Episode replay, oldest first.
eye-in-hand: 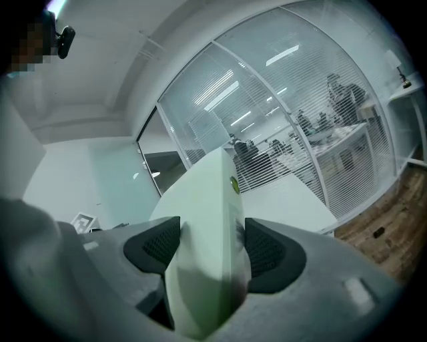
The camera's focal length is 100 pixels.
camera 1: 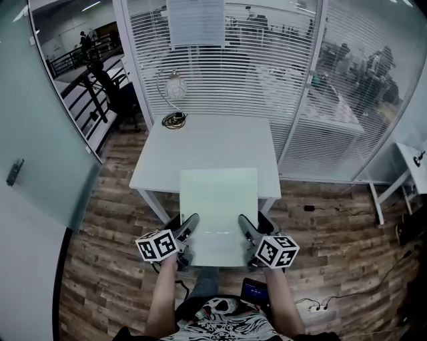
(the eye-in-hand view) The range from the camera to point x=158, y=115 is 1378 millimetres.
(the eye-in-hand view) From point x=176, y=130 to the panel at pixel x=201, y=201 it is 1214 millimetres.
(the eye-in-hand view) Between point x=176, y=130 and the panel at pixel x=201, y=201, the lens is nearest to the panel at pixel x=201, y=201.
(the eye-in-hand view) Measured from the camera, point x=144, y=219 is 1259 millimetres away.
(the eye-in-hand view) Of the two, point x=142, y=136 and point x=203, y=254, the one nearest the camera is point x=203, y=254.
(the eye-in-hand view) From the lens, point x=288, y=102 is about 574 millimetres away.
